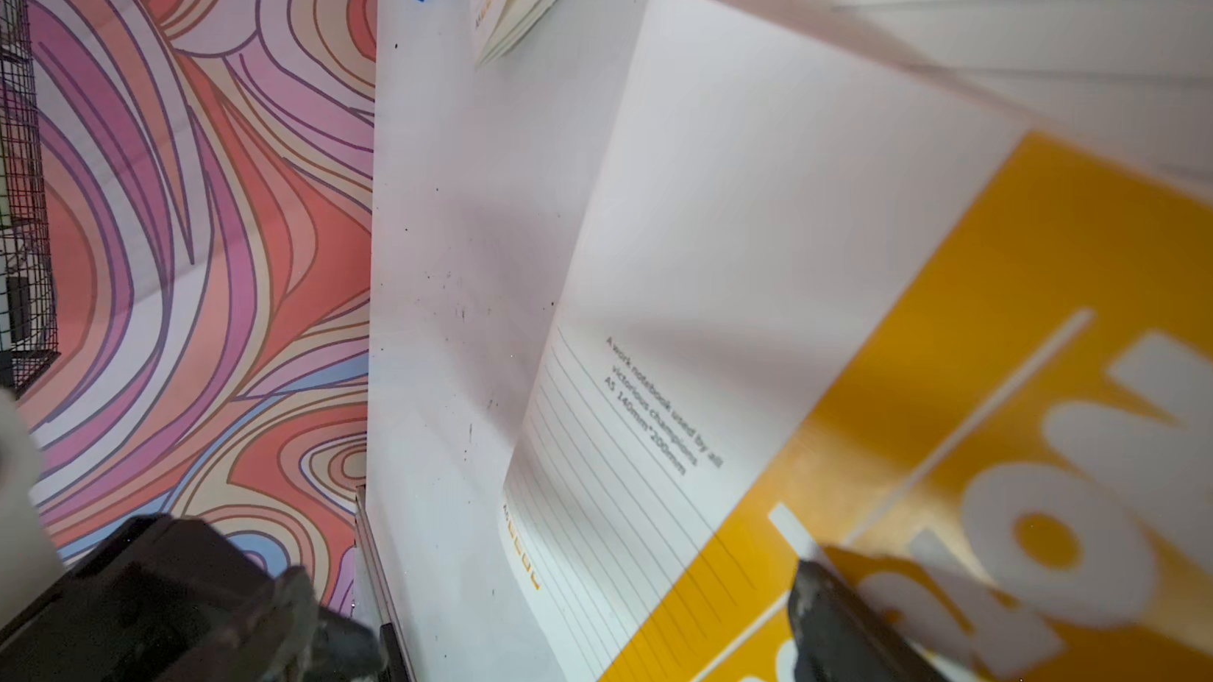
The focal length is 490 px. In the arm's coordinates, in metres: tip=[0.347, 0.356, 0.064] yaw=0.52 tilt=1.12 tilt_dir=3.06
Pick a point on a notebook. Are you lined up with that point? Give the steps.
Notebook: at (916, 353)
Going straight down, the gripper lands at: (734, 545)
Error right in the picture ≈ 0.042 m
Error up in the picture ≈ 0.044 m
Picture right, in the arm's axes = (cos(yaw), sin(yaw)) = (cos(0.52), sin(0.52)) = (0.868, 0.497)
Picture up, in the arm's axes = (-sin(yaw), cos(yaw)) = (-0.497, 0.868)
Move = error right × picture right + error up × picture up = 0.042 × (0.868, 0.497) + 0.044 × (-0.497, 0.868) = (0.015, 0.059) m
Goal = tip + move = (0.347, 0.356) + (0.015, 0.059) = (0.362, 0.415) m
Length of the move = √(0.015² + 0.059²) = 0.061 m
Lined up (within 0.02 m)? 0.061 ≥ 0.02, so no
